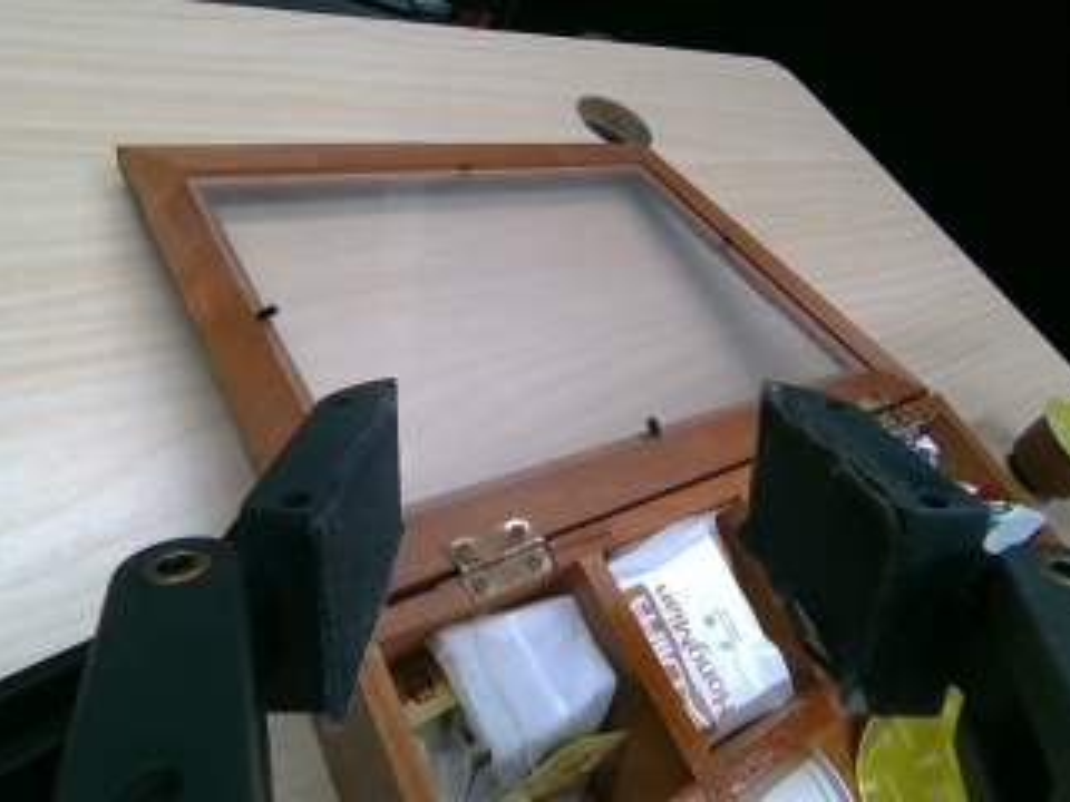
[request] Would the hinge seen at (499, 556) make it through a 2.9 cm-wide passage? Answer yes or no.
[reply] Yes
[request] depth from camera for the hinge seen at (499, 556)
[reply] 17.5 cm
